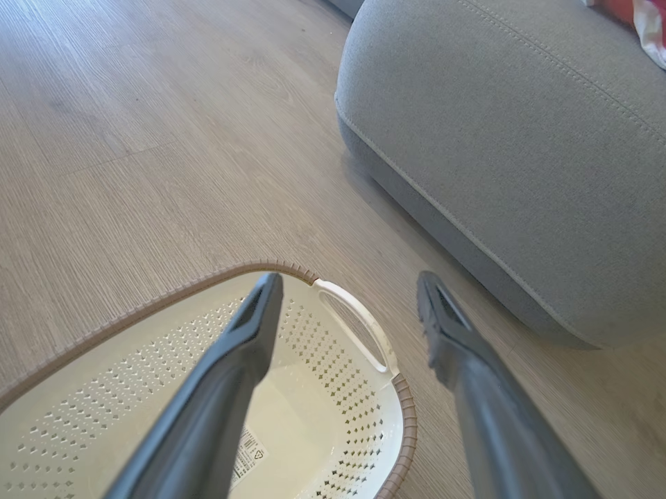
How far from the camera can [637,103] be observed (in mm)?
288

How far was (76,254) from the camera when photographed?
46.3cm

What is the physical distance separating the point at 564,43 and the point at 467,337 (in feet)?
1.269

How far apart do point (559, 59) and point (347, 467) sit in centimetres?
45.8

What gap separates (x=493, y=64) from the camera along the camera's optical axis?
0.345m

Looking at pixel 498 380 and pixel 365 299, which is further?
pixel 365 299

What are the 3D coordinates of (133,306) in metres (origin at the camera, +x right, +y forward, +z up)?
(-0.250, 0.444, -0.071)

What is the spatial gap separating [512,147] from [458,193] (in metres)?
0.094

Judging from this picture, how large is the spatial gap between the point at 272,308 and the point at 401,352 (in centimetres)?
41.8

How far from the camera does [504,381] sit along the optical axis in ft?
0.215

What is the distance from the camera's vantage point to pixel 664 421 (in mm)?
505

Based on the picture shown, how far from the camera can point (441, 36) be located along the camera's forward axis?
0.370 m

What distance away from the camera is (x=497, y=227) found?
423mm

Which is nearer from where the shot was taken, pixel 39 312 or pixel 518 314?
pixel 39 312

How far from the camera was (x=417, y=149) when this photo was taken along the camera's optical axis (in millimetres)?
459

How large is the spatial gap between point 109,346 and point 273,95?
0.602m

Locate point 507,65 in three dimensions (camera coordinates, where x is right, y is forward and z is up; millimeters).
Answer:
(184, 336, 196)

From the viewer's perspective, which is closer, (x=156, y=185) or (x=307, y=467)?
(x=307, y=467)

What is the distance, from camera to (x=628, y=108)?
28.9 cm

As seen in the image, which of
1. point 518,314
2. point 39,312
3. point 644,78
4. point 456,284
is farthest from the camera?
point 456,284

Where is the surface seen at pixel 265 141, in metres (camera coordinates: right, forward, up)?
(-0.128, 0.646, 0.205)

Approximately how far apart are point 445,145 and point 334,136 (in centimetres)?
32.2

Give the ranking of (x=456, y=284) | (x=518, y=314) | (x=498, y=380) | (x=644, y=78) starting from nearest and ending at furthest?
(x=498, y=380), (x=644, y=78), (x=518, y=314), (x=456, y=284)
